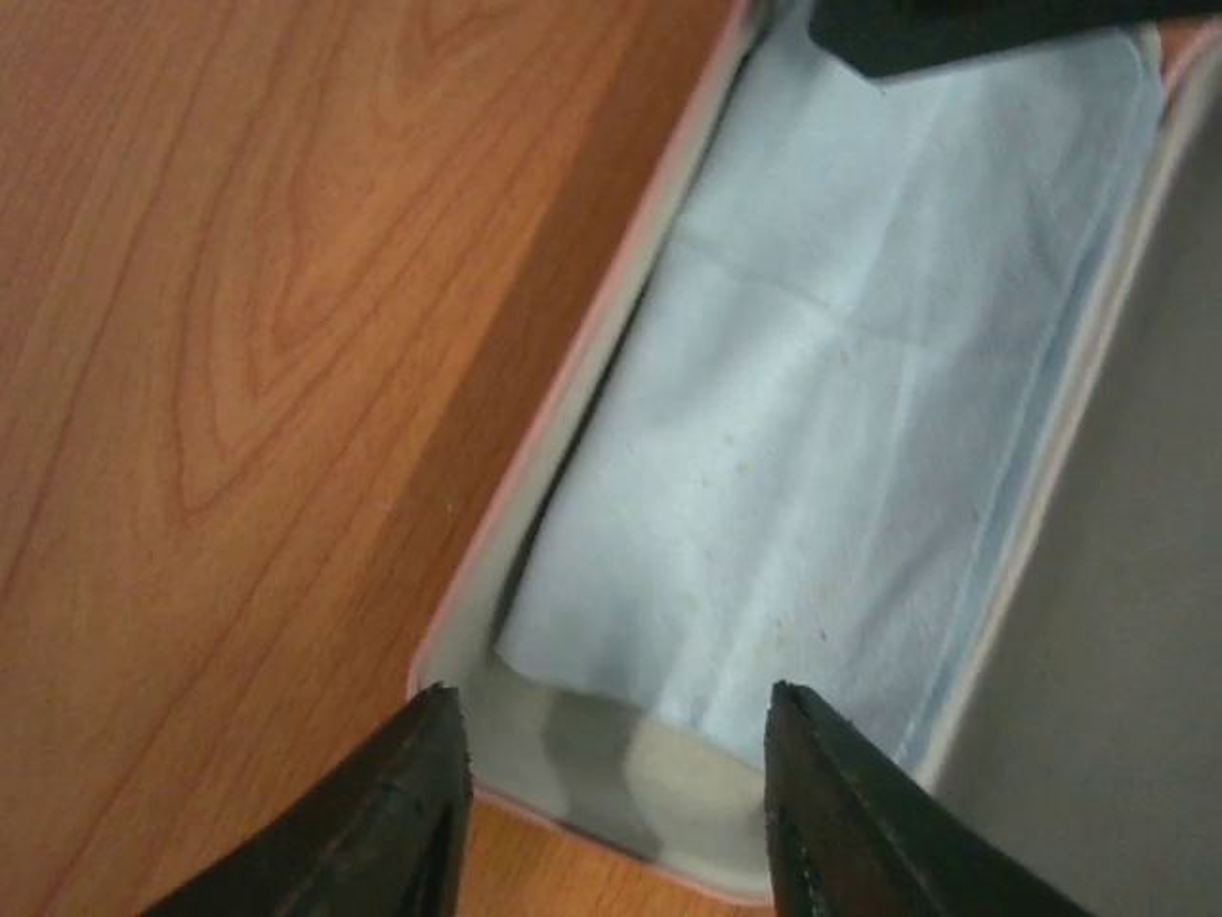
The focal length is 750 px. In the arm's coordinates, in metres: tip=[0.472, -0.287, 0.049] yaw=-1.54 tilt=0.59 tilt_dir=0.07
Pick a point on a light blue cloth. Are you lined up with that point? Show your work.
Light blue cloth: at (860, 440)
Spot straight below the gripper: (619, 705)
Error right in the picture ≈ 0.039 m
Error up in the picture ≈ 0.041 m
Picture right, in the arm's axes = (cos(yaw), sin(yaw)) = (cos(-1.54), sin(-1.54)) = (0.031, -1.000)
Picture up, in the arm's axes = (-sin(yaw), cos(yaw)) = (1.000, 0.031)
Move = error right × picture right + error up × picture up = 0.039 × (0.031, -1.000) + 0.041 × (1.000, 0.031) = (0.042, -0.038) m
New position = tip + move = (0.472, -0.287) + (0.042, -0.038) = (0.514, -0.325) m
Length of the move = √(0.042² + (-0.038)²) = 0.057 m
Lined up (within 0.02 m)? 0.057 ≥ 0.02, so no
